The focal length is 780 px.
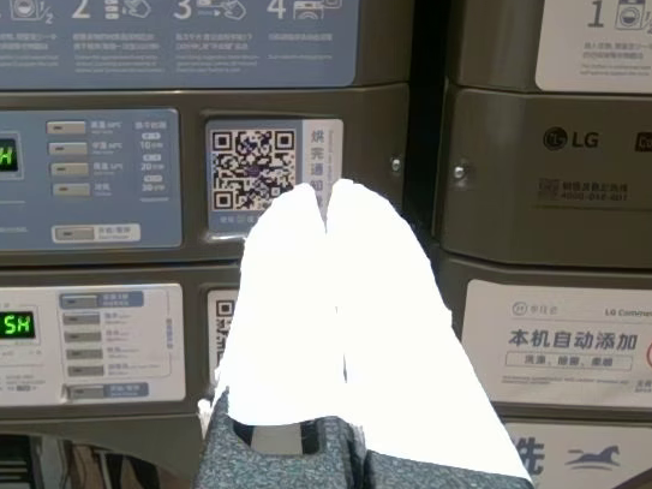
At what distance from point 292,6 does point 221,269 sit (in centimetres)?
20.3

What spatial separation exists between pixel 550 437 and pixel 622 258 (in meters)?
0.17

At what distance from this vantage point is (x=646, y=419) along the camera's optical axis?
66.7 centimetres

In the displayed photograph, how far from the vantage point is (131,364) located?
620mm

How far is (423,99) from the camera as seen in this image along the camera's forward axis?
636mm

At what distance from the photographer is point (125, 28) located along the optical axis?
52.6 cm

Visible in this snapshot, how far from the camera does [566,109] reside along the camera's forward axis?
569mm

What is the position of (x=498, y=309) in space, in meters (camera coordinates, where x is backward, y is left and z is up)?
(-0.629, -0.134, -0.050)

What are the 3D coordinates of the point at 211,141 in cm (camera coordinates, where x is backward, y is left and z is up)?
(-56.6, 8.4, 7.6)

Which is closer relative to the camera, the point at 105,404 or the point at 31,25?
the point at 31,25

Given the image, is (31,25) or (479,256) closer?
(31,25)

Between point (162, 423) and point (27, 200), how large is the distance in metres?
0.22

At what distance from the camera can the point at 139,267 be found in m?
0.59

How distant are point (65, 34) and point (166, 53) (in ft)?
0.23

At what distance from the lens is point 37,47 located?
0.52 metres

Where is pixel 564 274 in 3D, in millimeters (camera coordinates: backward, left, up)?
(-617, -181, -23)

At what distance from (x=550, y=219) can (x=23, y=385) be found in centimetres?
43.0

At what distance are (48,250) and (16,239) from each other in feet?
0.08

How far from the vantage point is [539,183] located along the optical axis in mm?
589

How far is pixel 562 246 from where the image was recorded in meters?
0.61
